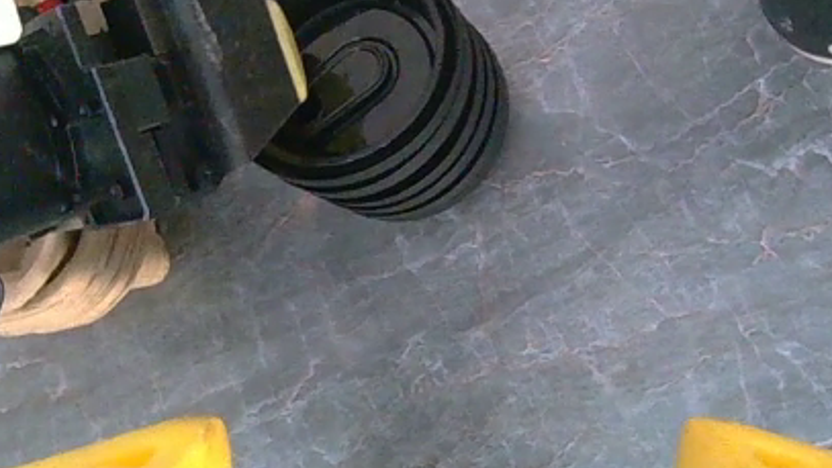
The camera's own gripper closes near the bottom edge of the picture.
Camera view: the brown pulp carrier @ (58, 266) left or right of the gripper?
Should be left.
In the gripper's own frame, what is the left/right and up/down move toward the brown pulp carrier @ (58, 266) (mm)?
It's 154 millimetres left and 102 millimetres down in the gripper's frame.
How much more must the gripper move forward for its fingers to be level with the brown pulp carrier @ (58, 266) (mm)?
192 millimetres from the fingertips.
